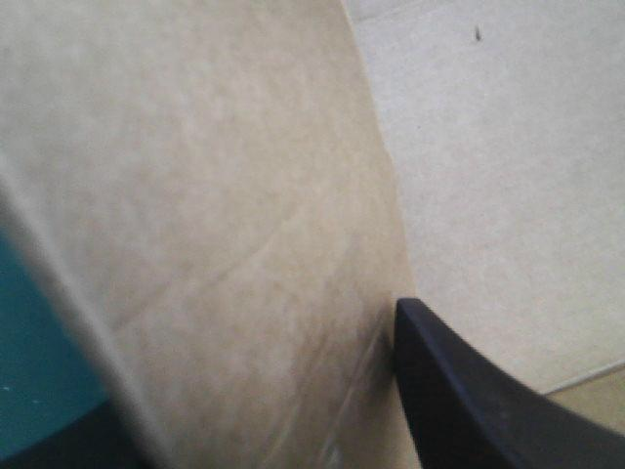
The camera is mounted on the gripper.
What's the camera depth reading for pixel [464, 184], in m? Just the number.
0.16
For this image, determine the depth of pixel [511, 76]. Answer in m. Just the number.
0.15
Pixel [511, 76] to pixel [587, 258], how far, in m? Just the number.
0.07
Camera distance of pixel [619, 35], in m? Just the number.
0.15
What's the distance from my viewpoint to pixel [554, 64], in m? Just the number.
0.15
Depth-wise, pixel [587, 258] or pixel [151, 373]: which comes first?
pixel [151, 373]
